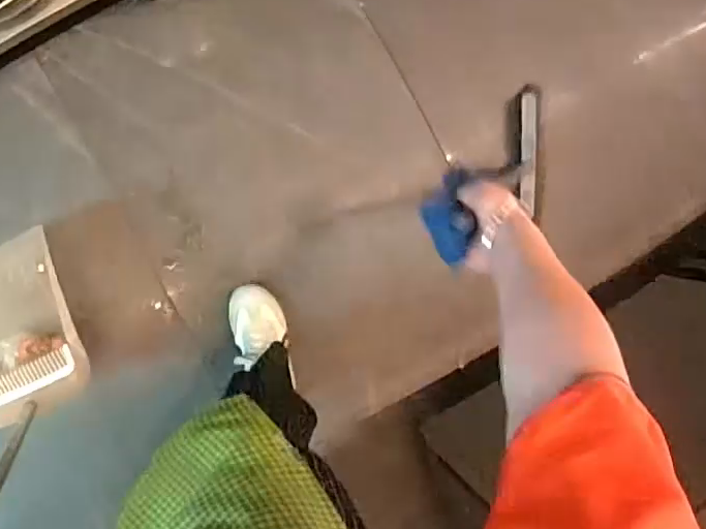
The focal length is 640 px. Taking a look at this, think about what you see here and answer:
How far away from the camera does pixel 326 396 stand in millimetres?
1143

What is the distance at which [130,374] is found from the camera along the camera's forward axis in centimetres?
108.8

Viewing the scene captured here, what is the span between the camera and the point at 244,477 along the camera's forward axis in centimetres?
62.9

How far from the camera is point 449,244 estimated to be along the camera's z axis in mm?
595

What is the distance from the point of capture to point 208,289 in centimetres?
112.3

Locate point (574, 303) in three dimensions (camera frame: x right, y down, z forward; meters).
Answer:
(0.157, 0.022, 0.423)

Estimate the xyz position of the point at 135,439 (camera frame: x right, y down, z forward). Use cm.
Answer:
(-39.6, 32.6, 109.3)

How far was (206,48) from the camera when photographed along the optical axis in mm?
1124

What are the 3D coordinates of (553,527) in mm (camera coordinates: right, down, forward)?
(96, 108, 254)

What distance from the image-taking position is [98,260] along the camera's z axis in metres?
1.086

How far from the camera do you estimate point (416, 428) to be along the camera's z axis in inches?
43.78

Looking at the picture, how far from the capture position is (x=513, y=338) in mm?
437
